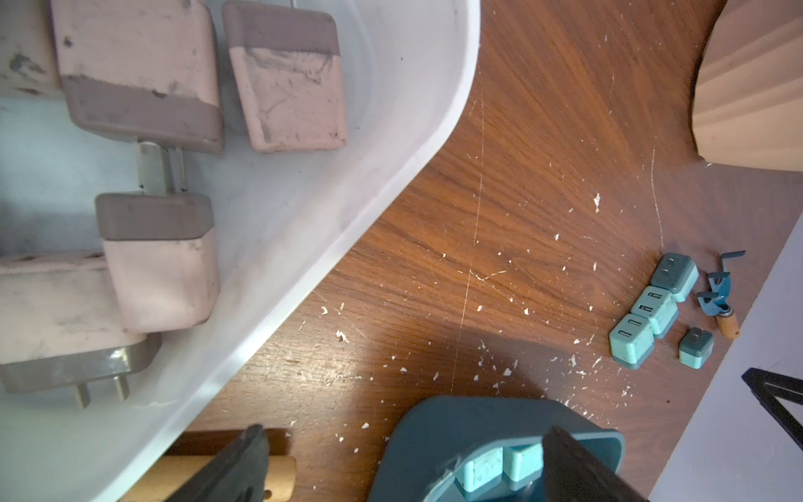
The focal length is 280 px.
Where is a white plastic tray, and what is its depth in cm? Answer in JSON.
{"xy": [397, 44], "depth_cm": 13.1}
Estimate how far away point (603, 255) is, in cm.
28.3
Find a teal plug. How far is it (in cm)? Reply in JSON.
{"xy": [631, 339], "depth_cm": 31.0}
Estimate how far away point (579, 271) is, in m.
0.27
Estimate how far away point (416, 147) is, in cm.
10.5
